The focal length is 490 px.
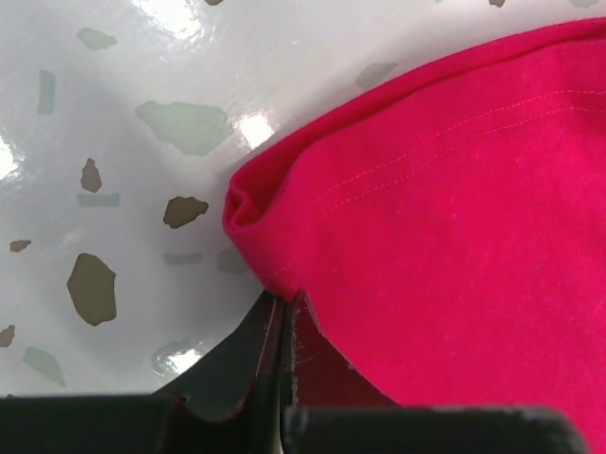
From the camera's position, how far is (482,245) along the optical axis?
0.538ft

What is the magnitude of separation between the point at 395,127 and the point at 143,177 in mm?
73

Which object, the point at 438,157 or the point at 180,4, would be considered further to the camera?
the point at 438,157

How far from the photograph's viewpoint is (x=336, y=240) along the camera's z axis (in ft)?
0.489

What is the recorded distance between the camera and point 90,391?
144 mm

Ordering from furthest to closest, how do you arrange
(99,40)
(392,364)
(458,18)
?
(392,364), (458,18), (99,40)

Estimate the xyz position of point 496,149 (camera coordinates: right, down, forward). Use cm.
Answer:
(6.2, -2.5, 15.6)

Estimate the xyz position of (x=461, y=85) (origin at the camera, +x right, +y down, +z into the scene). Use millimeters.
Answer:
(47, -42, 144)

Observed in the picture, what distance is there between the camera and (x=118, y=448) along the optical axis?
0.032 m

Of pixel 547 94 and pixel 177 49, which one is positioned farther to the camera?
pixel 547 94

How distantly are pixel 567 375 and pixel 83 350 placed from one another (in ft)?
0.578

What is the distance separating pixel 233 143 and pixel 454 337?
0.102 m

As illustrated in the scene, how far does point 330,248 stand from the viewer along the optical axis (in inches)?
5.86

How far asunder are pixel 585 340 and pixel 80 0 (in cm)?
20.5

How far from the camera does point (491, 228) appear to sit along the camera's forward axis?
163 millimetres

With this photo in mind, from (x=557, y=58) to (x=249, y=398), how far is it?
0.140 meters

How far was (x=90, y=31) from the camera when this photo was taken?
4.73 inches

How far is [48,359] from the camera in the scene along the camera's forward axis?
5.43 inches

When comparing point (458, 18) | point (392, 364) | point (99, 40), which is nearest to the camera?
point (99, 40)

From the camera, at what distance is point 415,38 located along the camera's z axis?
0.469 ft

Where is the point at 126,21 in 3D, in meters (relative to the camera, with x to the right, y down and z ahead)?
(-0.044, -0.051, 0.122)

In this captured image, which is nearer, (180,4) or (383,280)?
(180,4)

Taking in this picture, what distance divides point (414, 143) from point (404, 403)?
9.0cm
